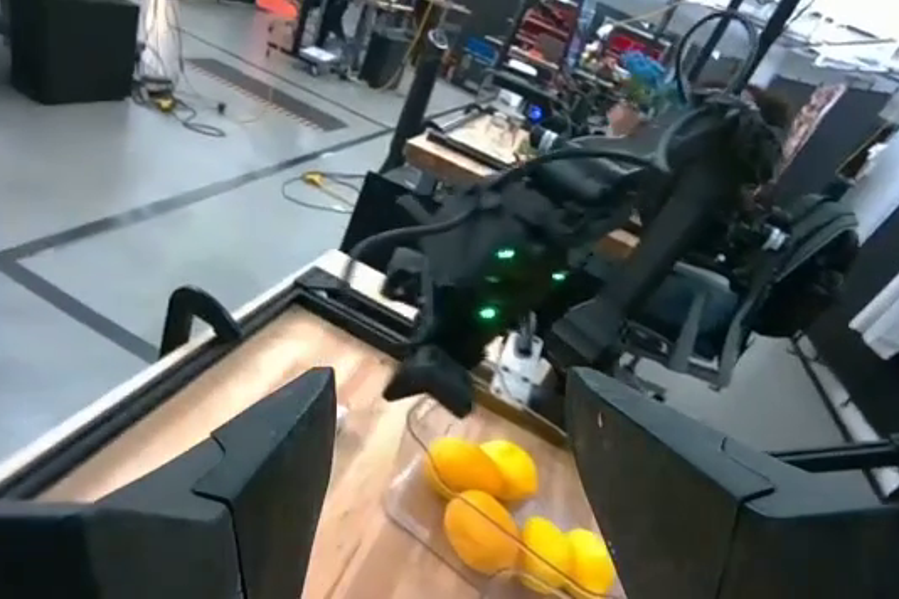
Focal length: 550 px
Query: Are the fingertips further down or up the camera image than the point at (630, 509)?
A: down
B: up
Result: B
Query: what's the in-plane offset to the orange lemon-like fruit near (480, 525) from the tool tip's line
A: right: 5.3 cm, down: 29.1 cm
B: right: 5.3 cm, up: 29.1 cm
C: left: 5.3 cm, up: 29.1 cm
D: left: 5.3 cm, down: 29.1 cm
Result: A
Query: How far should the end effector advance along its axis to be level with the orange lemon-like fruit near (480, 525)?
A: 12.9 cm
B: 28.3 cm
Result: B
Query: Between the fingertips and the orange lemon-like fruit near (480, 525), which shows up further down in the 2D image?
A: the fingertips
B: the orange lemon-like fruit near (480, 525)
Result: B
